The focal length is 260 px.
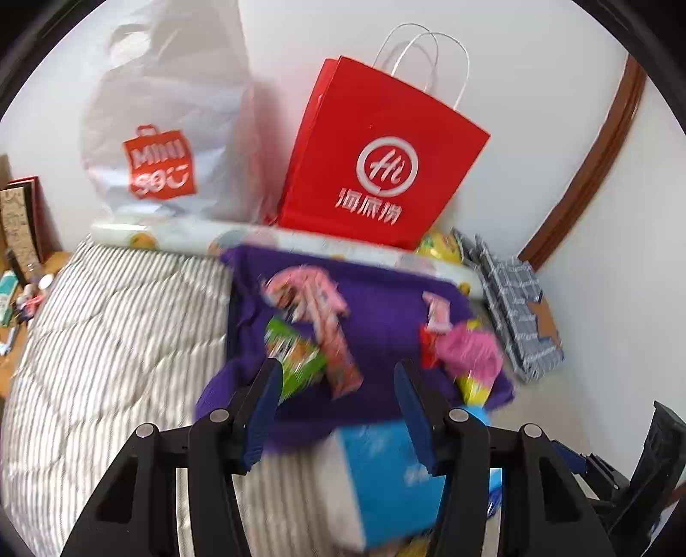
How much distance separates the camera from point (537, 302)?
498 millimetres

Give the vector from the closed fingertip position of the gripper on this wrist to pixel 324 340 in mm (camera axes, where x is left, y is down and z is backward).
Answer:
(12, 3, -99)

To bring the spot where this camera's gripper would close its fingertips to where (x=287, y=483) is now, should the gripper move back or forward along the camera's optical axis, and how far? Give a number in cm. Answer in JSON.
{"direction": "forward", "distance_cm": 3.1}

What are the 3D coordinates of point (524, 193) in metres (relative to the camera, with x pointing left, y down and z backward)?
(-0.447, -0.252, -0.480)

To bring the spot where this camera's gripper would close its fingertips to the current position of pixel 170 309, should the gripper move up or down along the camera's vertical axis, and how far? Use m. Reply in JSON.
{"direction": "up", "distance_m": 0.023}

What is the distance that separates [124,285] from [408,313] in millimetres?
354

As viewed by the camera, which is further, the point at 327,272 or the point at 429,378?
the point at 327,272

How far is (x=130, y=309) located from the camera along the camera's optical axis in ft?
0.676

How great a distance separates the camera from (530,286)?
515 millimetres

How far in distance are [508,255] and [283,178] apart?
2.081 ft

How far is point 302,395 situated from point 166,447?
0.542 ft

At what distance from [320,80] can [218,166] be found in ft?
0.593

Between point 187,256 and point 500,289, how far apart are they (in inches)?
19.27

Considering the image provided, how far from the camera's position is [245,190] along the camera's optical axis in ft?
0.961

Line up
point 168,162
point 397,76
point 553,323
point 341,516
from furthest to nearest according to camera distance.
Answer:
1. point 553,323
2. point 397,76
3. point 168,162
4. point 341,516

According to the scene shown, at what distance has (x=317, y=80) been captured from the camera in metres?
0.276

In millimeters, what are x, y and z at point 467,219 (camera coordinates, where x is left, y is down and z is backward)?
(-293, -180, -530)

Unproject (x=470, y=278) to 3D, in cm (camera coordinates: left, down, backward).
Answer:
(-24.4, -3.7, -44.1)

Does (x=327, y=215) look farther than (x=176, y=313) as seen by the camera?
Yes

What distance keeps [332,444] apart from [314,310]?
0.384 ft

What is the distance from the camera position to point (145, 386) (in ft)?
0.552

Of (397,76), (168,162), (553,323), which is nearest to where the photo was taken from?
(168,162)

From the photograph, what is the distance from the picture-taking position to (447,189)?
0.337 meters

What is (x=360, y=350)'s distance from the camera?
11.04 inches

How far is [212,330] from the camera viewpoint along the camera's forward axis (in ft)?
0.768

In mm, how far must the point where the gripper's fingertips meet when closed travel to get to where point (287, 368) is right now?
68

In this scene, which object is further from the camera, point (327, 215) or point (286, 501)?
point (327, 215)
